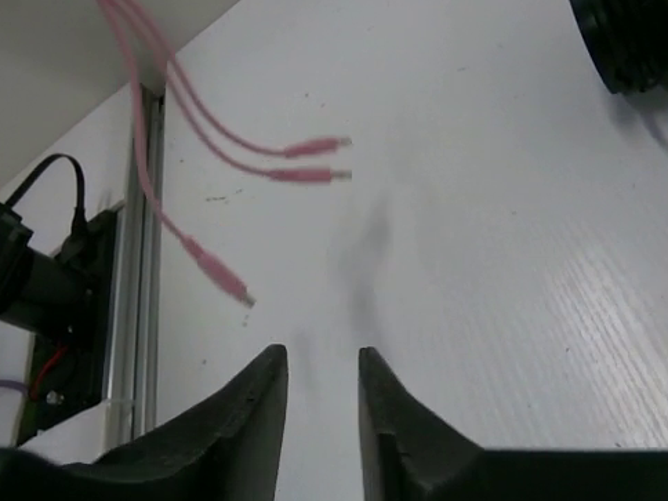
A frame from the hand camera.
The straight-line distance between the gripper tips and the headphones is 202mm.
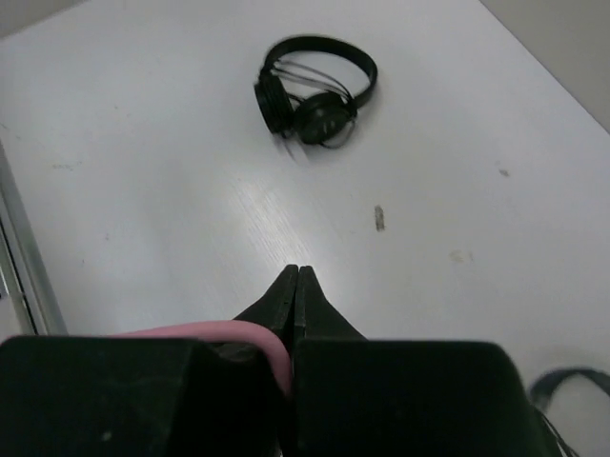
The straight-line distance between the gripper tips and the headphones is 316mm.
